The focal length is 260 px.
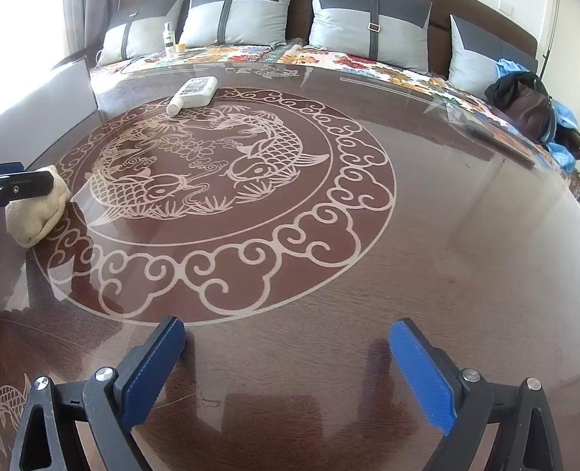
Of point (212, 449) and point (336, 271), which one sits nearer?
point (212, 449)

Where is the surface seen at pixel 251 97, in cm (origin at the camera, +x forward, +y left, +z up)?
(30.3, 4.9, 18.2)

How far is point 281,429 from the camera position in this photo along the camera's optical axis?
8.8 cm

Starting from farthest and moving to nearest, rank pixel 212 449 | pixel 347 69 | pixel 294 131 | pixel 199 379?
pixel 347 69 → pixel 294 131 → pixel 199 379 → pixel 212 449

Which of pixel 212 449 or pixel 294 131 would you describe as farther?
pixel 294 131

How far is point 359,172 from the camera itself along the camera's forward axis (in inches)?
8.09

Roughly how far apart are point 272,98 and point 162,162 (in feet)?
0.58

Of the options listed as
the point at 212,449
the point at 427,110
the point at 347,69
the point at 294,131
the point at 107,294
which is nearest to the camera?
the point at 212,449

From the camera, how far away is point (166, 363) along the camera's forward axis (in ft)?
0.29

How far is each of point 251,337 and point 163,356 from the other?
44 millimetres

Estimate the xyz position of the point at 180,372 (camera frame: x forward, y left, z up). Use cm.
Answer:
(10.1, 5.1, -6.4)

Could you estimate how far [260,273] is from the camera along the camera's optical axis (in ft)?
0.46

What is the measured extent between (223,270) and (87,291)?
90 mm

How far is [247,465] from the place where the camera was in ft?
0.25

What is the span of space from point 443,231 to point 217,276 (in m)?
0.16

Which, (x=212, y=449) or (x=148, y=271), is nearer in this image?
(x=212, y=449)

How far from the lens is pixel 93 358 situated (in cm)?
9.6

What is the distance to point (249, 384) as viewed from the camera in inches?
3.98

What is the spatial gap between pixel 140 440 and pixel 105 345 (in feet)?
0.18

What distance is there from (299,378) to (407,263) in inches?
3.73

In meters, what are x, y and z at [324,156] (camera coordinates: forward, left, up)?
(0.216, -0.030, 0.068)

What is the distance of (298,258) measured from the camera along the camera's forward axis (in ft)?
0.48

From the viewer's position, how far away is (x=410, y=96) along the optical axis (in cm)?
38.3
